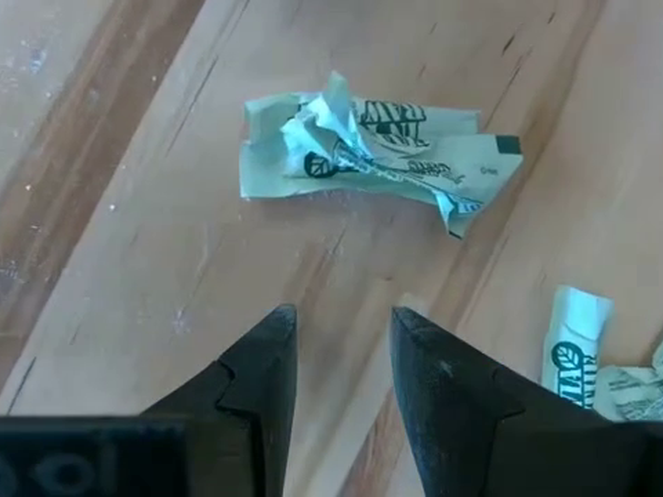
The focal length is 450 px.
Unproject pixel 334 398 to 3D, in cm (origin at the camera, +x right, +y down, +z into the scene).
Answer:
(0.1, 4.0, 11.9)

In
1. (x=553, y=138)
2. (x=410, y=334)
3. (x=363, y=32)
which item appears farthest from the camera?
(x=553, y=138)

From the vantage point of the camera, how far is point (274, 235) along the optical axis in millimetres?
111

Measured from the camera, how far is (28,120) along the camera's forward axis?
0.093m

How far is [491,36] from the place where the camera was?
126mm

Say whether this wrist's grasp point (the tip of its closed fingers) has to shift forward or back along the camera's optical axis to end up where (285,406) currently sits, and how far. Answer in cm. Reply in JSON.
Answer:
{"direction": "back", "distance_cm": 2.0}

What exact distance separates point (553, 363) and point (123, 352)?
0.385 ft

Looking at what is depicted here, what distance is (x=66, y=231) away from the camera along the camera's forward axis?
0.096m

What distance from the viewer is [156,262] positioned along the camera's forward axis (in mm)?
103

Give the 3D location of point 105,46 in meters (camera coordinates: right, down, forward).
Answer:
(-0.050, -0.045, 0.096)

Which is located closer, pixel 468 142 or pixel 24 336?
pixel 24 336

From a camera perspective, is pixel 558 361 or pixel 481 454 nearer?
pixel 481 454

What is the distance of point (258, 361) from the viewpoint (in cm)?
7.6

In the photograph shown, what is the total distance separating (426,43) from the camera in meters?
0.120

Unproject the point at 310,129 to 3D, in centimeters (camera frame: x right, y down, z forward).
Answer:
(-0.5, -2.7, 10.3)

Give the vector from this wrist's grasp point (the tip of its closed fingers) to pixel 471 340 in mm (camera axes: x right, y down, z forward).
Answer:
(36, 6, 21)

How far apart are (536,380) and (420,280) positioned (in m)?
0.051

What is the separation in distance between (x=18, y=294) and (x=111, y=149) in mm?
38

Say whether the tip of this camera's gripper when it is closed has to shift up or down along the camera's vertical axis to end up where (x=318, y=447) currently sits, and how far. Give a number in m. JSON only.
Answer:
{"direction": "down", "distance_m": 0.033}

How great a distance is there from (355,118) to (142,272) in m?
0.062

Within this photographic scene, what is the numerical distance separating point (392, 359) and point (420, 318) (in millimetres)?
16

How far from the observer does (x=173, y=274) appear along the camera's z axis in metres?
0.104

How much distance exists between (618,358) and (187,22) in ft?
0.526

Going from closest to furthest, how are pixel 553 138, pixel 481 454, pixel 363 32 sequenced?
pixel 481 454
pixel 363 32
pixel 553 138

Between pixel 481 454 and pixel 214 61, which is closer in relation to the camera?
pixel 481 454

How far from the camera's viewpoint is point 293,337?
98 millimetres

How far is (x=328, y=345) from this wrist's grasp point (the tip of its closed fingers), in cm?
1.1
